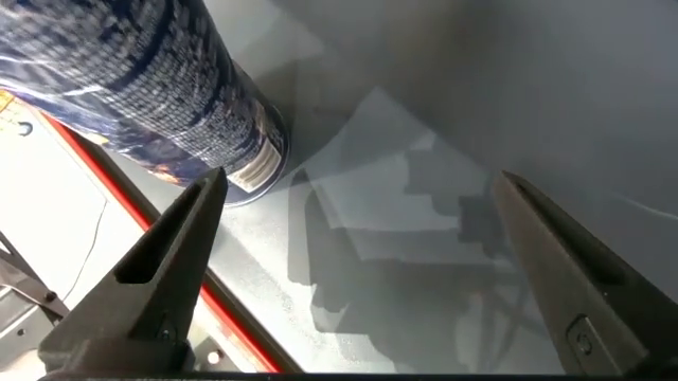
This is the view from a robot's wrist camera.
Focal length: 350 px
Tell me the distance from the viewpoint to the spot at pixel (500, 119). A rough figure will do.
approximately 8 in
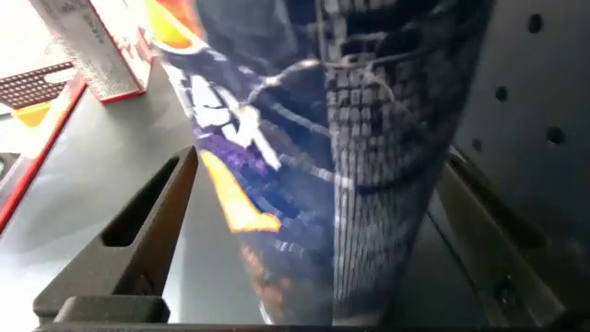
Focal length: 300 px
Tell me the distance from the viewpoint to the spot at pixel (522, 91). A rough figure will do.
approximately 4 in
